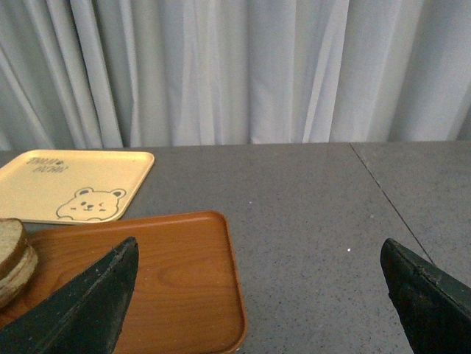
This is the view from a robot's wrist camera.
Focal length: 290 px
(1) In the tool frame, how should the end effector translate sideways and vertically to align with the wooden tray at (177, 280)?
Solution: Shift 0.082 meters left and 0.226 meters down.
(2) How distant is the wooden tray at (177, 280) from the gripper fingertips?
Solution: 0.301 meters away.
